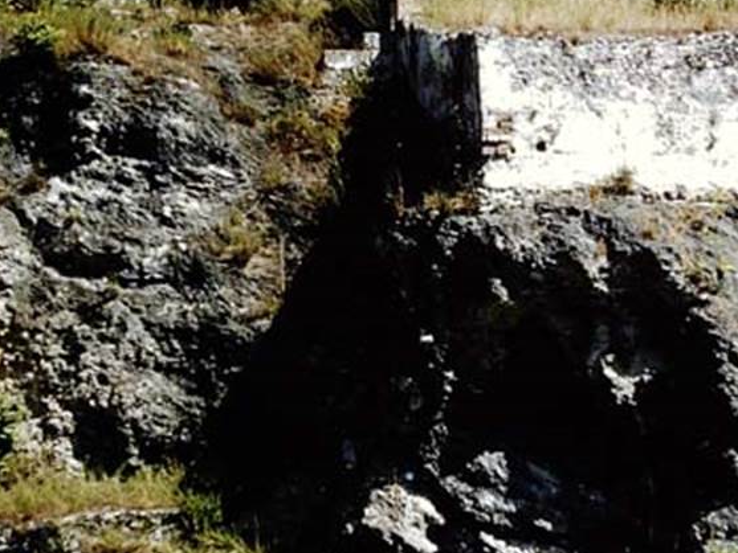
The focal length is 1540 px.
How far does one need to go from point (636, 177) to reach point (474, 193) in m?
1.49

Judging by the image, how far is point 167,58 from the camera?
1820 centimetres

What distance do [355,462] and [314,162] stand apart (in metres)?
4.28

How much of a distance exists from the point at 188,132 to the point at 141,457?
147 inches

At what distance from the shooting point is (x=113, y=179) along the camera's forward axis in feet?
56.5

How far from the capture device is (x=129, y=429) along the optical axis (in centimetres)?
1623

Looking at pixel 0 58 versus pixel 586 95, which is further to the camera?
pixel 0 58

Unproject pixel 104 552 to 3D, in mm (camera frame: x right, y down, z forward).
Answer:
(-2534, 2643, 14750)

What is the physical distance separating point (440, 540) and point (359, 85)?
20.9 feet

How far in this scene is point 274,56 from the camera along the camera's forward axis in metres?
18.4

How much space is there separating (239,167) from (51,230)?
2176 millimetres

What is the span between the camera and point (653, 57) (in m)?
14.4

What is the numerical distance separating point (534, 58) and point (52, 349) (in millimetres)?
6123

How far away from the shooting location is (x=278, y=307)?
16.6 metres

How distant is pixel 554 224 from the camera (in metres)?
13.4

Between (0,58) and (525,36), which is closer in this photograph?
(525,36)

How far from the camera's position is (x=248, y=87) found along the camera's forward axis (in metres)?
18.1

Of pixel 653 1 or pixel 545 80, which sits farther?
pixel 653 1

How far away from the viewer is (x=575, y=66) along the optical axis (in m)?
14.3

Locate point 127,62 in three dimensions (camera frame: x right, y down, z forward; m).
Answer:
(-2.77, -2.45, 17.93)

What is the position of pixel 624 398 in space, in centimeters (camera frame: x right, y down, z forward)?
(212, 102, 1270)
